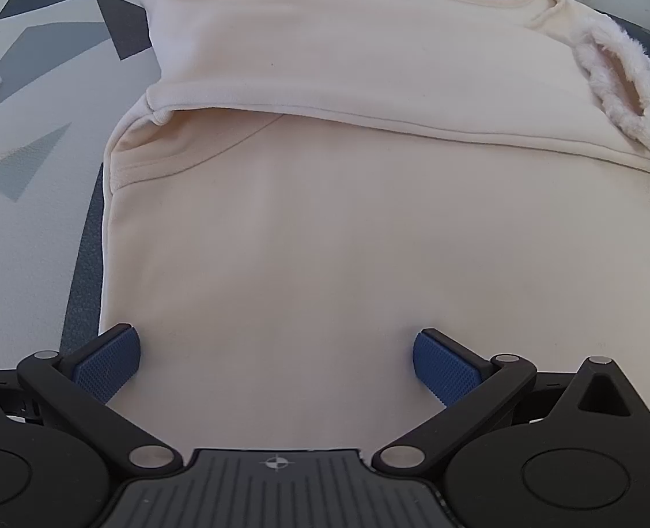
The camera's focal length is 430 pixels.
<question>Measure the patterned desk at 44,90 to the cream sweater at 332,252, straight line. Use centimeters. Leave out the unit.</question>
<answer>20.6</answer>
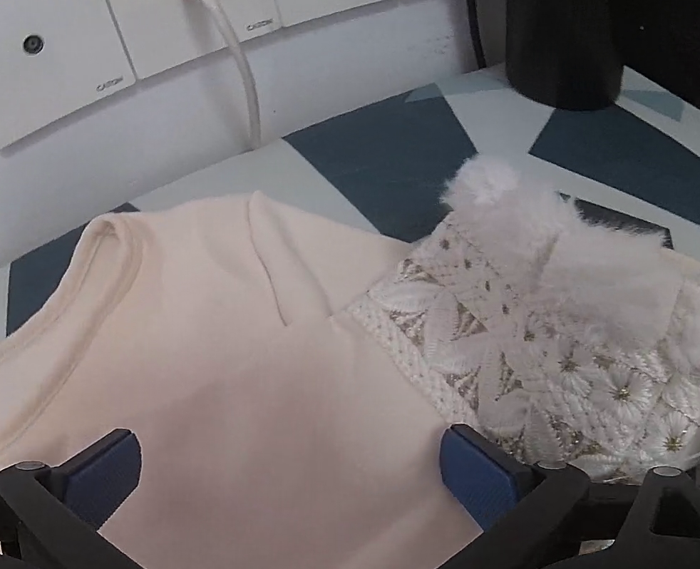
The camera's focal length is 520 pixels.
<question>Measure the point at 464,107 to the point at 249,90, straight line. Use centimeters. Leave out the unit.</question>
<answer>13.0</answer>
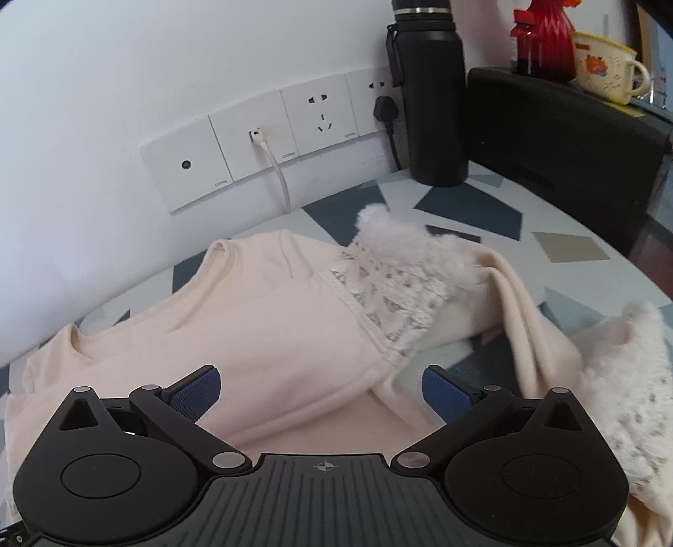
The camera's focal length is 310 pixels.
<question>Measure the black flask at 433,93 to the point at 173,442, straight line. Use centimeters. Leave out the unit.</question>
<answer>37.4</answer>
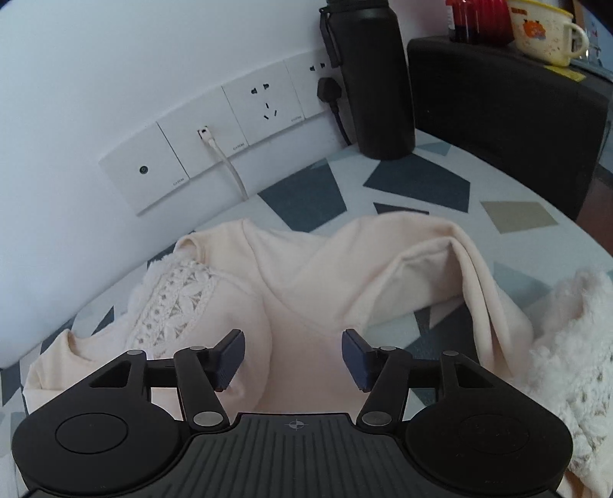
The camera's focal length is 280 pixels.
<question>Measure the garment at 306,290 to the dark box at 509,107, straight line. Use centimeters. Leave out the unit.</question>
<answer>31.5</answer>
